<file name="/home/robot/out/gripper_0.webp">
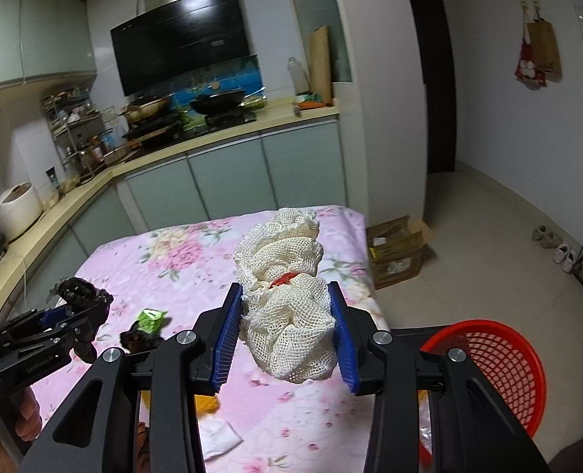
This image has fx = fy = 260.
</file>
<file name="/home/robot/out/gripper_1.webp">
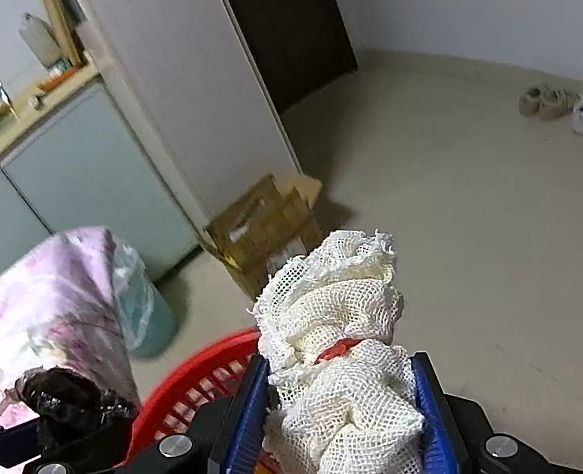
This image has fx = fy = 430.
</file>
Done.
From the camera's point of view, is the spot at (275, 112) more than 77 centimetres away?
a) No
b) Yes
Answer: b
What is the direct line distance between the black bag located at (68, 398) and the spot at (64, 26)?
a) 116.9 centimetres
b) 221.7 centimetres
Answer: a
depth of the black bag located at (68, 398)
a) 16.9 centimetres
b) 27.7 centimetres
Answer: a
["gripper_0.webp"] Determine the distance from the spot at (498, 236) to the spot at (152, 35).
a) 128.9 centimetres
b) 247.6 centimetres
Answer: b
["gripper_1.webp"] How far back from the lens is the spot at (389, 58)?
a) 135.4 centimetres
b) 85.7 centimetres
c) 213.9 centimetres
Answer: c
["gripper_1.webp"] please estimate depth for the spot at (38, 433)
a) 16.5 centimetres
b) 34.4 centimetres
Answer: a
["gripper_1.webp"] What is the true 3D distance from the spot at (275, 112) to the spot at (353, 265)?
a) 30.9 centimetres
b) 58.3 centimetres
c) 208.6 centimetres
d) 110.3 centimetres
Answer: d
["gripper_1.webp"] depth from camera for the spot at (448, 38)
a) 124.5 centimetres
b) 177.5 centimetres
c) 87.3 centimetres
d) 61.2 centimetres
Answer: b
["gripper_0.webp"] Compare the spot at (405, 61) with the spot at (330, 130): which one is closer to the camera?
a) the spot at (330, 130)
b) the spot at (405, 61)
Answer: b
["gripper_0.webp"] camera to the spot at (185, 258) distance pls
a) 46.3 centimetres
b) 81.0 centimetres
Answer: a
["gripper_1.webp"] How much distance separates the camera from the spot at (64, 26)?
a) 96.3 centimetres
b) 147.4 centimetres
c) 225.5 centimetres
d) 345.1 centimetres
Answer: a
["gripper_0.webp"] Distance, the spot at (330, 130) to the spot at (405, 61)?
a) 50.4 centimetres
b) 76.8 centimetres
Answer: a
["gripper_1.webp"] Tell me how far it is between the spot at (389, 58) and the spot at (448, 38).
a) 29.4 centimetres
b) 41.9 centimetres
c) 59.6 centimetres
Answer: b
